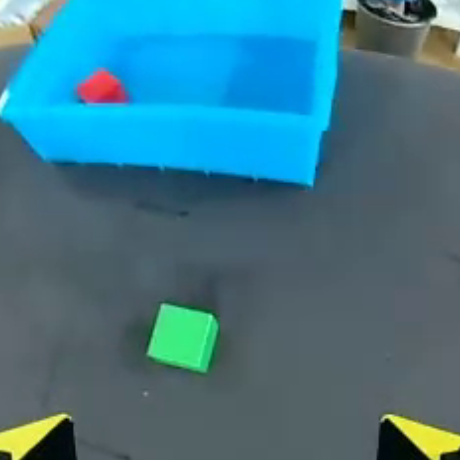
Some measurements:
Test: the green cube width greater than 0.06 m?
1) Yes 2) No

2)

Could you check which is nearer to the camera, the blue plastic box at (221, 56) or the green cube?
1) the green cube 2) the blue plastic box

1)

